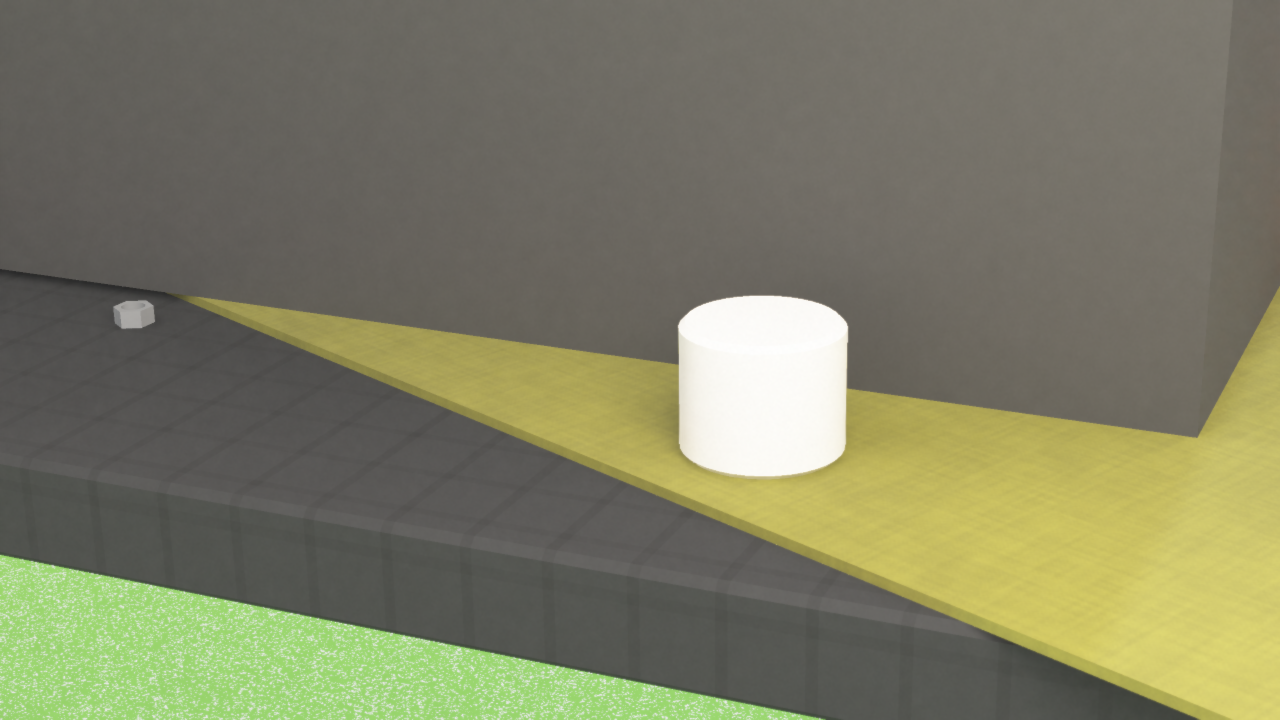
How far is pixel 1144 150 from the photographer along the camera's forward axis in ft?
1.524

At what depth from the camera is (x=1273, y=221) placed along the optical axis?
1.822 ft

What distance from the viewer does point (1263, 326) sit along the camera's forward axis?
1.817 ft

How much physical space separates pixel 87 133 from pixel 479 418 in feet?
0.547

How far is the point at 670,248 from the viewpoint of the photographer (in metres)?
0.523

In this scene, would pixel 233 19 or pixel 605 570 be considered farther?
pixel 233 19

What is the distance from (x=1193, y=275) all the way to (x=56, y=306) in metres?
0.319

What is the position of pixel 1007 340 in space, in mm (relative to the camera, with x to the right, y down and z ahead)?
(87, -5, 493)

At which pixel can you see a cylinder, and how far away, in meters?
(762, 386), 0.453 meters

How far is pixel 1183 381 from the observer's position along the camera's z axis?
47.8 centimetres

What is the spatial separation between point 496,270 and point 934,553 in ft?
0.556

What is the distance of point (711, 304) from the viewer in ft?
1.570

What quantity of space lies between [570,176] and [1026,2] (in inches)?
4.99

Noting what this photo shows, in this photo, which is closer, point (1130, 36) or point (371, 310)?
point (1130, 36)

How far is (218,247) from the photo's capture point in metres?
0.584

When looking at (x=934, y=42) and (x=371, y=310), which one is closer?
(x=934, y=42)

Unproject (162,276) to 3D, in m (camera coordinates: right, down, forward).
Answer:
(-0.137, -0.024, 0.596)

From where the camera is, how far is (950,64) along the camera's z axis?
0.477m
